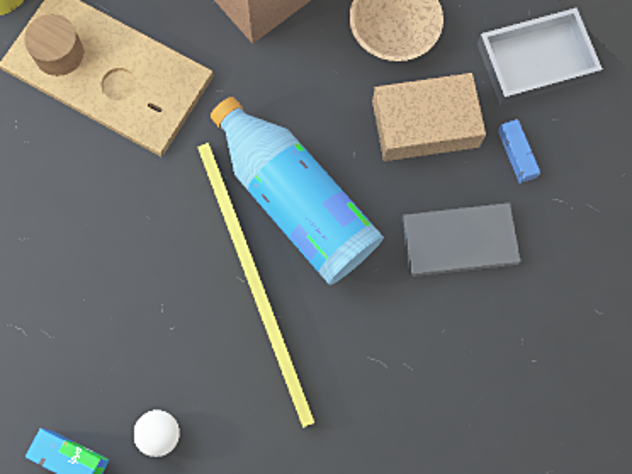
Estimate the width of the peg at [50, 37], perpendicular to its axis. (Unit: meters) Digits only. 0.050
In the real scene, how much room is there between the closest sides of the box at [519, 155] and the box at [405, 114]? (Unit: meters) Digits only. 0.022
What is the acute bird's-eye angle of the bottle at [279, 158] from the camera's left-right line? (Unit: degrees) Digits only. 50
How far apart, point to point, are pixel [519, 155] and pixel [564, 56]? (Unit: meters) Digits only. 0.125
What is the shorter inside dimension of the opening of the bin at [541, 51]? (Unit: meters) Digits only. 0.061
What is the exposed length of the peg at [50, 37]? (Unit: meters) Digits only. 0.038
